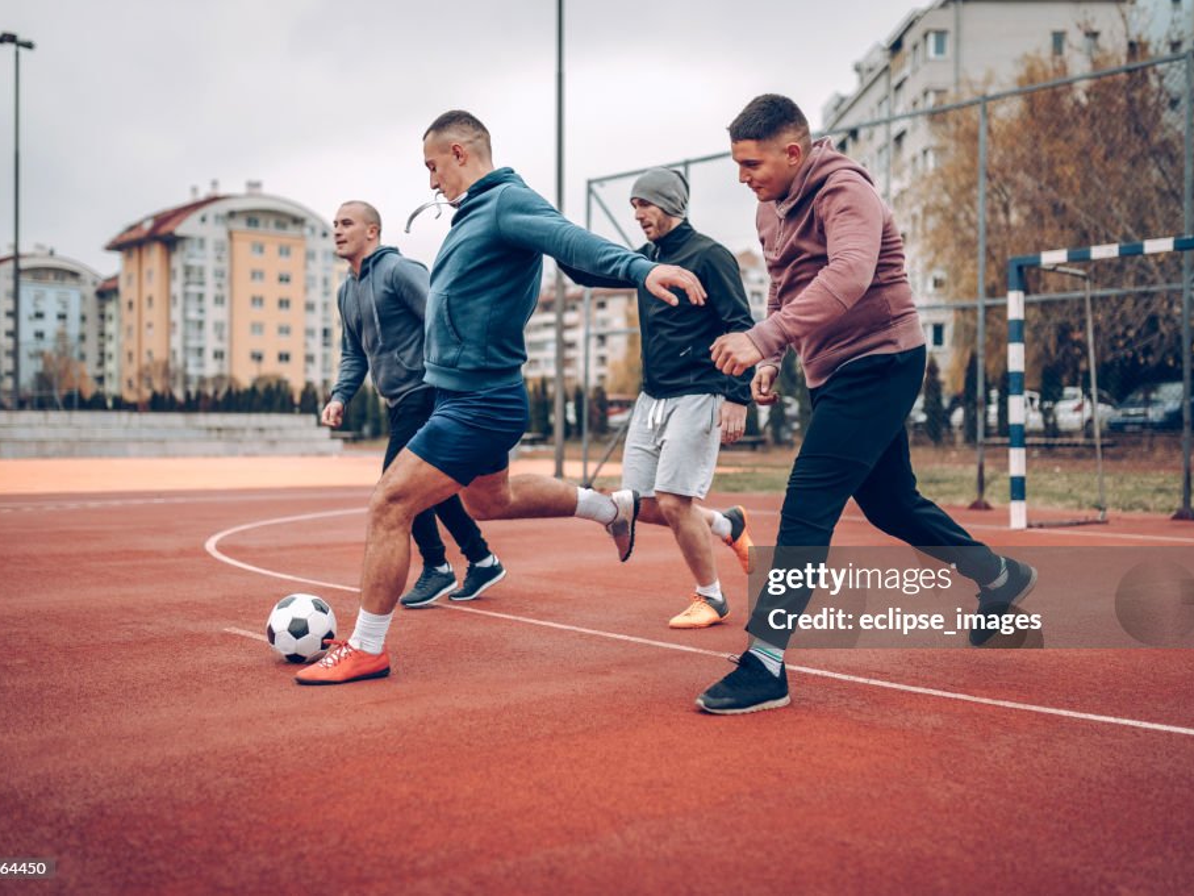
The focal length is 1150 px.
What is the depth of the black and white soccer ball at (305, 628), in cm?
489.8
